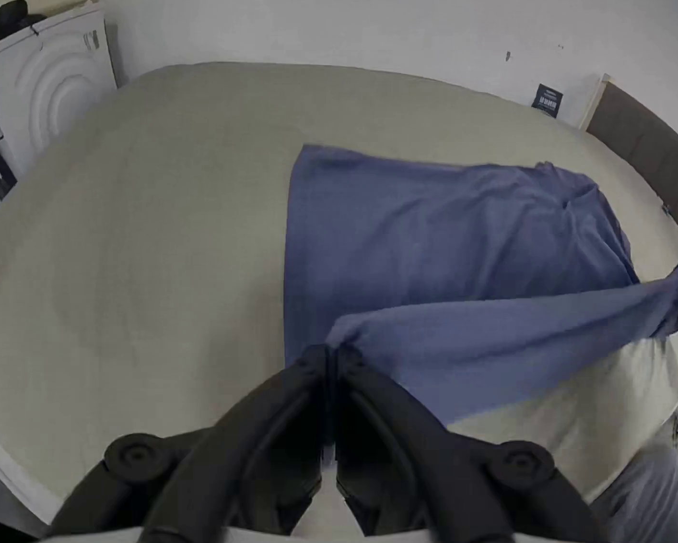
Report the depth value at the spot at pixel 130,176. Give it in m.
That's 0.308 m.
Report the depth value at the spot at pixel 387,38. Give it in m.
That's 0.709 m.
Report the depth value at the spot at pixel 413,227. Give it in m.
That's 0.299 m.
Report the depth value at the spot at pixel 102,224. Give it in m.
That's 0.254 m.
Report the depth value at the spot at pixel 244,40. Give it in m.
That's 0.687 m.
